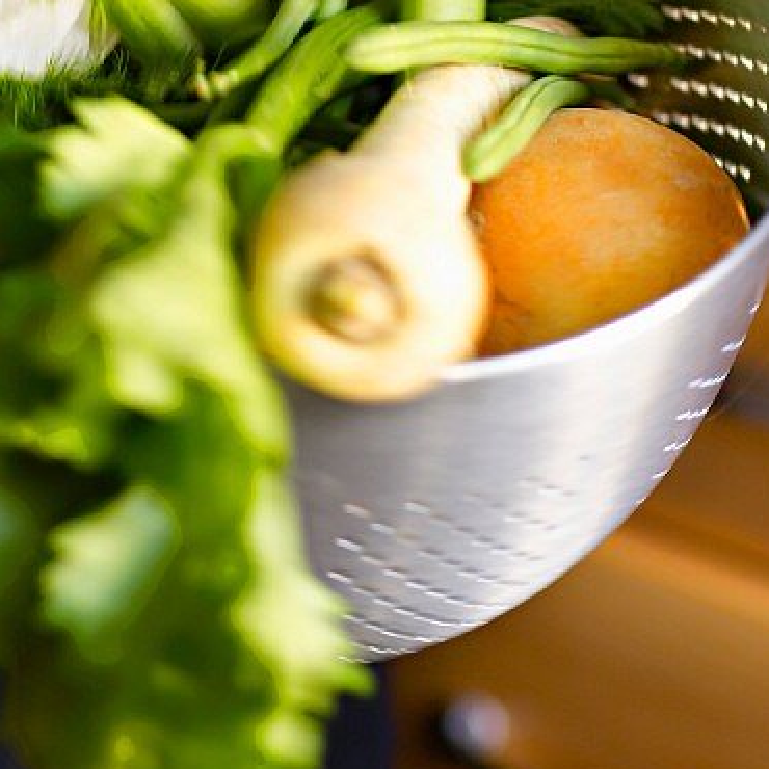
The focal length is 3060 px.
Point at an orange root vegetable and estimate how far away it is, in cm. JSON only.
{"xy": [597, 223], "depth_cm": 70.1}
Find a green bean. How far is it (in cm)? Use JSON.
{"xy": [501, 50], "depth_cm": 75.0}
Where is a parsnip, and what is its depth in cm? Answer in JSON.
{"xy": [385, 246], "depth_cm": 63.1}
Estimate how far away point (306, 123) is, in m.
0.735
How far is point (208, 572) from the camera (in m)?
0.604
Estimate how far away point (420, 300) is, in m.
0.628
